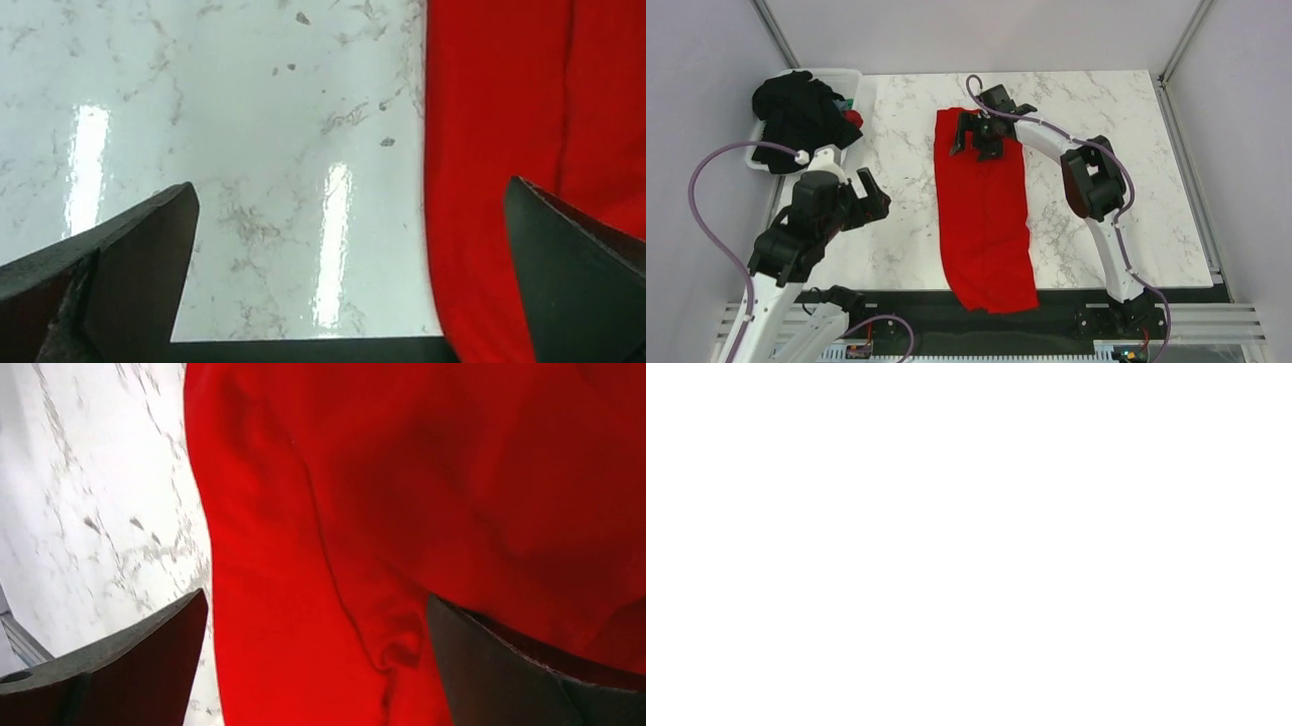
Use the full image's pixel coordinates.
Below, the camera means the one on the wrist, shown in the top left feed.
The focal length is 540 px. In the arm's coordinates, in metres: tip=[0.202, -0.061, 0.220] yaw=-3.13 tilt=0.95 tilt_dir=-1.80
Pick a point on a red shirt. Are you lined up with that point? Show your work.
Red shirt: at (546, 99)
Going straight down, the gripper lands at: (250, 168)
Error right in the picture ≈ 0.230 m
Error up in the picture ≈ 0.048 m
Picture right, in the arm's axes = (cos(yaw), sin(yaw)) = (cos(-3.13), sin(-3.13)) = (-1.000, -0.012)
Picture up, in the arm's axes = (-sin(yaw), cos(yaw)) = (0.012, -1.000)
Move = error right × picture right + error up × picture up = 0.230 × (-1.000, -0.012) + 0.048 × (0.012, -1.000) = (-0.229, -0.051) m
Target = tip + move = (0.202, -0.061) + (-0.229, -0.051) = (-0.027, -0.112) m
Distance to move = √((-0.229)² + (-0.051)²) = 0.235 m
Lined up (within 0.02 m)? 0.235 ≥ 0.02, so no
